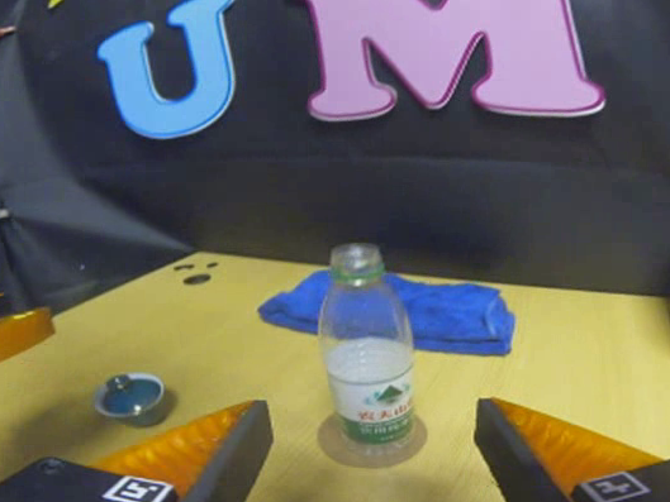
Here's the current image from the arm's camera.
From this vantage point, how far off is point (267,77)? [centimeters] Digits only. 49.6
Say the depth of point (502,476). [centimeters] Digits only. 9.7
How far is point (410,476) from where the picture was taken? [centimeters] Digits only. 25.2
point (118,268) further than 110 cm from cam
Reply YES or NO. NO
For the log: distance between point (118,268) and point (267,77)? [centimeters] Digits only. 57.0
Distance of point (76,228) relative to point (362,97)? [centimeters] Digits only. 66.0
